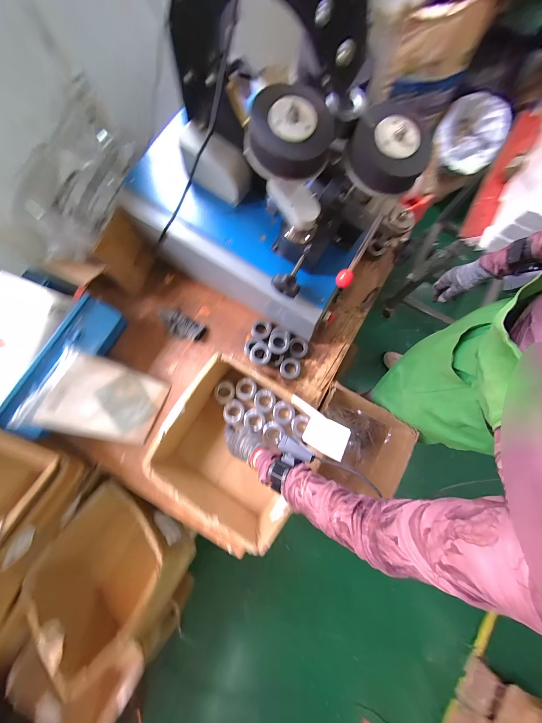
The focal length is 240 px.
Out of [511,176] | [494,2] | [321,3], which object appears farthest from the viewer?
[494,2]

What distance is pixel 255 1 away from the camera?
1.034ft

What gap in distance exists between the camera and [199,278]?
0.72 m

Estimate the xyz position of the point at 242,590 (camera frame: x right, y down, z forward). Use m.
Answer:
(-0.161, 1.297, 1.351)

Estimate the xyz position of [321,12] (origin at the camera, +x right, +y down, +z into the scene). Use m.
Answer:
(0.058, -0.407, 0.278)

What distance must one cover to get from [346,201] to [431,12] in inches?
53.86

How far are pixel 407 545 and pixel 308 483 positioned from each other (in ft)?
0.51

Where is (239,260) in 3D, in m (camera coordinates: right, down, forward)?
(-0.077, -0.242, 0.573)

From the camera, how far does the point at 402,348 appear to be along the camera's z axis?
4.760 feet

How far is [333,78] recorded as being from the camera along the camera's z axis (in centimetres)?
33.2

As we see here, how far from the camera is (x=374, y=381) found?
4.429ft

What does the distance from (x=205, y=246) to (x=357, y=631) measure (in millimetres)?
1824

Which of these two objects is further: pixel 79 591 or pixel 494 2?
pixel 494 2

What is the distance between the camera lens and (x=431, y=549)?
9.14 inches

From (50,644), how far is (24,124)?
3.774 feet

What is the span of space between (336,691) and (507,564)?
1784mm

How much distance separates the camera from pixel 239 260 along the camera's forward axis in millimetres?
573

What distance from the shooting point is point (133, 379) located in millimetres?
647

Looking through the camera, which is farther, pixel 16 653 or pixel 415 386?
pixel 16 653

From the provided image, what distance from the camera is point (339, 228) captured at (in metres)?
0.53

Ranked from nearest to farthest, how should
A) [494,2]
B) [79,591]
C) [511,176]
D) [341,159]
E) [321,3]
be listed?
[321,3] → [341,159] → [79,591] → [511,176] → [494,2]

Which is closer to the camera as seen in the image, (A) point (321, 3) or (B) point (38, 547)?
(A) point (321, 3)

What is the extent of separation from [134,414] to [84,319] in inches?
10.48
